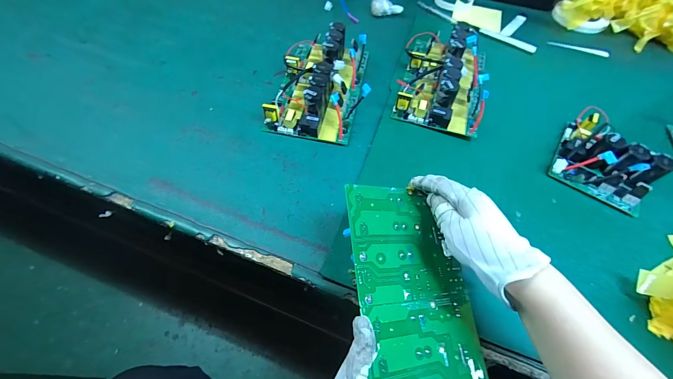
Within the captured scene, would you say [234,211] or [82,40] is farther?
[82,40]

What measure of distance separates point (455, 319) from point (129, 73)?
2.145 ft

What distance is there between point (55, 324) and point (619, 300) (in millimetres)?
1420

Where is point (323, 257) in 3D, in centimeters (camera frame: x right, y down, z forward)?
(-1.6, 8.5, 36.8)

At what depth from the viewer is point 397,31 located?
0.649 m

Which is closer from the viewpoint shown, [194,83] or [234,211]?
[234,211]

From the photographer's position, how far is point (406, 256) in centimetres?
30.9

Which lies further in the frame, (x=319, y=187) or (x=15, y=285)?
(x=15, y=285)

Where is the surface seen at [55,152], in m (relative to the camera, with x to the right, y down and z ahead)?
(-0.412, -0.054, 0.434)

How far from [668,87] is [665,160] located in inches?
13.19

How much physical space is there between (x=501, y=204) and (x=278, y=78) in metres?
0.430

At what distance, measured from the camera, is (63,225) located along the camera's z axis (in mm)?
1047

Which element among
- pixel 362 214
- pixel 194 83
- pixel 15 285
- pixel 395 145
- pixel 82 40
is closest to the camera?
pixel 362 214

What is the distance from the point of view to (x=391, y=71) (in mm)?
571

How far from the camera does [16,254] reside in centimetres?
108.4

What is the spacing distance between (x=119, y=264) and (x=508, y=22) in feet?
4.504

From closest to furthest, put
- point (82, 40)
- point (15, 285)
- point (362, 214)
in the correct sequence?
1. point (362, 214)
2. point (82, 40)
3. point (15, 285)

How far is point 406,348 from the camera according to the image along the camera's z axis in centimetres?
27.2

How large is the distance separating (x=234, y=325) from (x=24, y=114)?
772 mm

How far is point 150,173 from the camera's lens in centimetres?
42.3

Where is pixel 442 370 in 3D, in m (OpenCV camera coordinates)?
(0.100, 0.170, 0.280)

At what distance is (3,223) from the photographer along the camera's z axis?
1063mm

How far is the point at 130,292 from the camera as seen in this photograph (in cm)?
102.0
